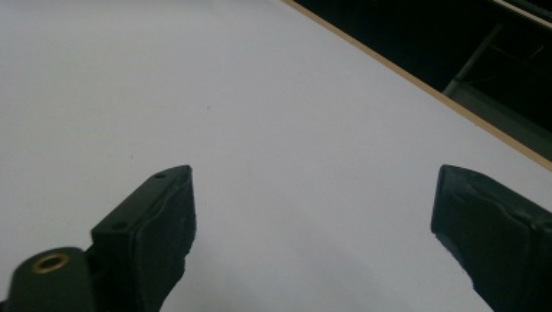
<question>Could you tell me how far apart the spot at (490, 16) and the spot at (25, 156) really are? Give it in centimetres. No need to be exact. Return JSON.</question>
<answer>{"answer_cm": 114}</answer>
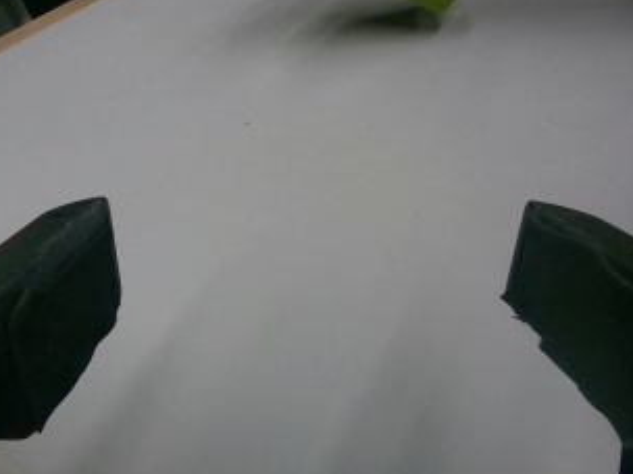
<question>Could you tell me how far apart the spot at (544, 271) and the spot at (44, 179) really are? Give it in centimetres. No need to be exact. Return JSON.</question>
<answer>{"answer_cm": 27}</answer>
